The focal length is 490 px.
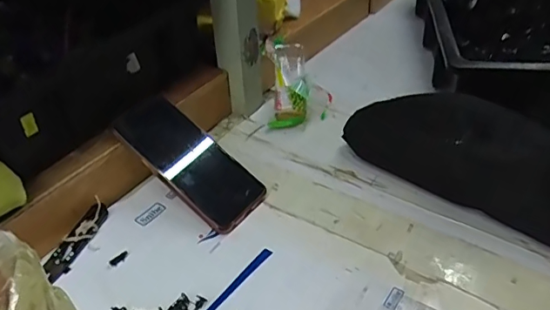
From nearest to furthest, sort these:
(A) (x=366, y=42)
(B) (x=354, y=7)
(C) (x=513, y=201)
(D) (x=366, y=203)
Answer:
(C) (x=513, y=201)
(D) (x=366, y=203)
(A) (x=366, y=42)
(B) (x=354, y=7)

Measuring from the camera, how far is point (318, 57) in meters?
0.76

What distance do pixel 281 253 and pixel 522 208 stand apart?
0.758 ft

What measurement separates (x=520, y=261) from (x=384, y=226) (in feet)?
0.41

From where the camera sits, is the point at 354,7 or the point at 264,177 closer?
the point at 264,177

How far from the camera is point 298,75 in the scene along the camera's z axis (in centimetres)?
68.1

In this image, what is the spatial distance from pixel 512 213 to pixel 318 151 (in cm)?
22.1

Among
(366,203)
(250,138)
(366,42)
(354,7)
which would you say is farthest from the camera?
(354,7)

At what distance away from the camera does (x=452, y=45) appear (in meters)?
0.61

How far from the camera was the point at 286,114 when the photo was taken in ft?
2.06

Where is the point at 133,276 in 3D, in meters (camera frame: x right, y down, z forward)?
(-0.129, 0.110, 0.445)

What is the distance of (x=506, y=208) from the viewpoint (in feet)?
1.54

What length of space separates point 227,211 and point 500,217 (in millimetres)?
267

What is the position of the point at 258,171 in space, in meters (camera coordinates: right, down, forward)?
(-0.020, 0.020, 0.572)

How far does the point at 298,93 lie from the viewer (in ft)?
2.06

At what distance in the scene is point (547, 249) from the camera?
1.470 ft

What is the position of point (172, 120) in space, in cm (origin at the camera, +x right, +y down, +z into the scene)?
(-11.4, -3.8, 54.6)

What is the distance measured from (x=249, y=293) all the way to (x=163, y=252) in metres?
0.10

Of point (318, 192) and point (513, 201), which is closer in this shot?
point (513, 201)

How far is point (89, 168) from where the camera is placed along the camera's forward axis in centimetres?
48.9

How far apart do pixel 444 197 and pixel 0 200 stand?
0.42m

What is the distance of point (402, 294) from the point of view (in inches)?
16.34

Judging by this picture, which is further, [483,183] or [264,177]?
[264,177]
